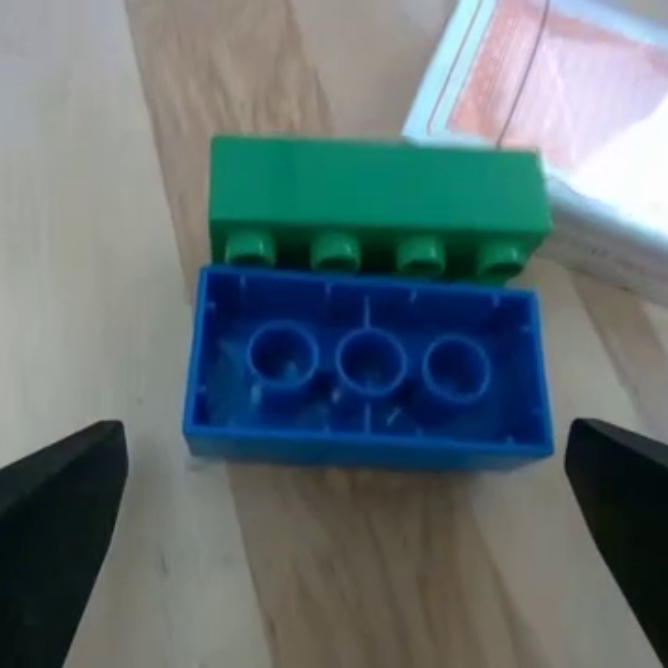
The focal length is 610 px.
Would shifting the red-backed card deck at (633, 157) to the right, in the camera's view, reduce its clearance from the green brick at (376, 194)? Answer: No
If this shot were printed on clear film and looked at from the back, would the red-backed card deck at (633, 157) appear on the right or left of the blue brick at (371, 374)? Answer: Left
